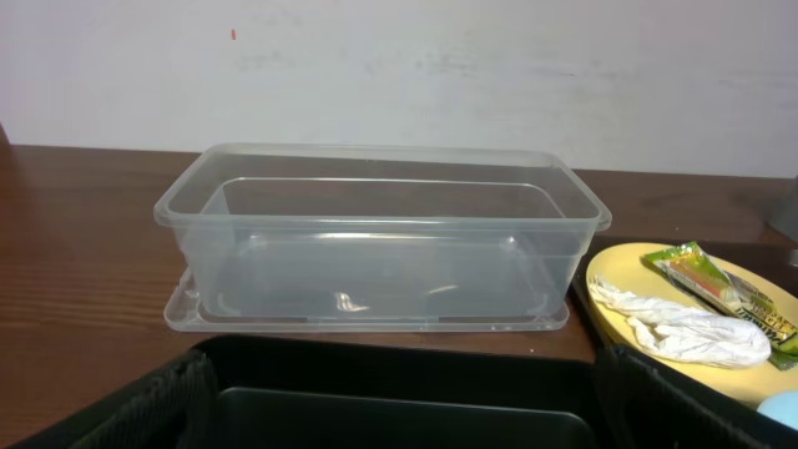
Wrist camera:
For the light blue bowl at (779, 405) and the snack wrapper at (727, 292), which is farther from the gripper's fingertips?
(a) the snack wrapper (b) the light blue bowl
a

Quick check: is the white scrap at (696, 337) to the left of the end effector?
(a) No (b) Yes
a

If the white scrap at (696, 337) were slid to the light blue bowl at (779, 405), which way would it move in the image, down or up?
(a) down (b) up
a

